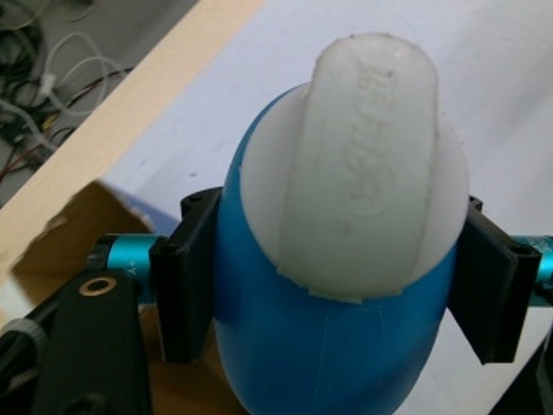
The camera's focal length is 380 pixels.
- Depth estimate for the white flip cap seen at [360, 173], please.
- 6.2 centimetres.
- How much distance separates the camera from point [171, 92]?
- 50.3 centimetres.
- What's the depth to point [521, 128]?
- 42.4 centimetres.
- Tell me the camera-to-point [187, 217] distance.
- 9.0 centimetres.
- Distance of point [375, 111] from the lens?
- 6.1 centimetres.
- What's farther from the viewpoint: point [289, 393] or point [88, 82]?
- Point [88, 82].
